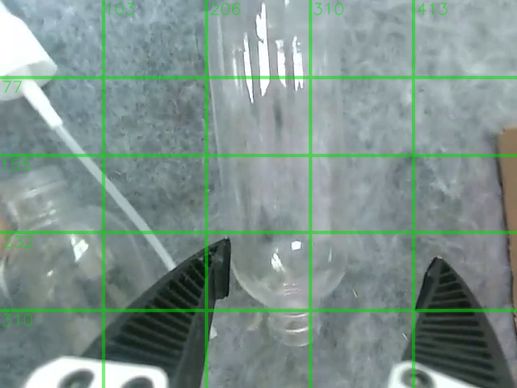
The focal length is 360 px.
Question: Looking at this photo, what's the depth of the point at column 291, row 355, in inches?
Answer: 6.3

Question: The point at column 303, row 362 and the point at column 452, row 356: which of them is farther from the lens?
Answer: point at column 303, row 362

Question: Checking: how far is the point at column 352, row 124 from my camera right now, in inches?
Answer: 5.9

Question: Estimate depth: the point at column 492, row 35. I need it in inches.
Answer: 6.1

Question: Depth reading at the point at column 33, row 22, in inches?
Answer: 5.2

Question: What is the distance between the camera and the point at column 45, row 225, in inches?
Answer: 5.4

